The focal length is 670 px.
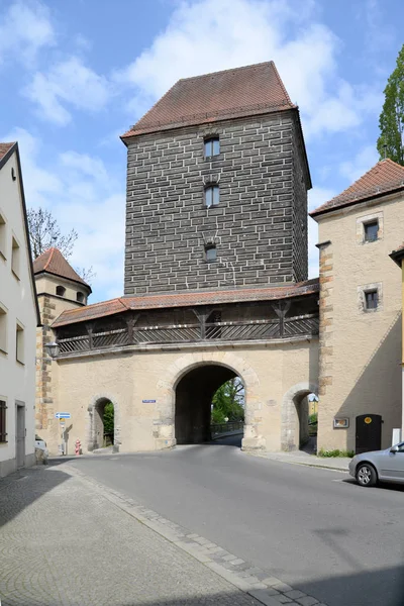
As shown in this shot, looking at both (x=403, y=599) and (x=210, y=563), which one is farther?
(x=210, y=563)

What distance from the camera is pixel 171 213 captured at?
31.8 m

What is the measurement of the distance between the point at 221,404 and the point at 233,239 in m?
29.0

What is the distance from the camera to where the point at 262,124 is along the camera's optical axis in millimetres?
30938

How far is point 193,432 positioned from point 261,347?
30.8ft

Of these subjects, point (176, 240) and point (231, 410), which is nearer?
point (176, 240)

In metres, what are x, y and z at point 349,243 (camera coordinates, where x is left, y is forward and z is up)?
(-5.09, 23.03, 2.03)

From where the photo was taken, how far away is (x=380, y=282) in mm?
21922

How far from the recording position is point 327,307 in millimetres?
23344

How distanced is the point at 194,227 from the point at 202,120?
17.3ft

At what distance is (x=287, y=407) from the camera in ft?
83.5

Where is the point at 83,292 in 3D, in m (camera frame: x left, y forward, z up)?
(6.30, 35.56, 0.56)

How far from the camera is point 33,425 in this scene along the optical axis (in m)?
19.3

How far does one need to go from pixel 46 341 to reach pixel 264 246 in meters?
11.3

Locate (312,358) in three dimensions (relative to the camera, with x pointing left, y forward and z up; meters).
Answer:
(-4.11, 24.91, -2.05)

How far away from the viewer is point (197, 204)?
31.4m

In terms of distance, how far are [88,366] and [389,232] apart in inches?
582

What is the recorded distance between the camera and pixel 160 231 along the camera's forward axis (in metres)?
32.0

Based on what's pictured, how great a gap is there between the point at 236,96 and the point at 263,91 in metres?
1.31

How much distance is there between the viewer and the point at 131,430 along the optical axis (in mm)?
27797

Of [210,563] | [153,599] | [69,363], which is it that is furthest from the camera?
[69,363]

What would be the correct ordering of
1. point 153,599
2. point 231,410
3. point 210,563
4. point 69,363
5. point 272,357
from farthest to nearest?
point 231,410
point 69,363
point 272,357
point 210,563
point 153,599

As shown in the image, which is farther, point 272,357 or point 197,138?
point 197,138
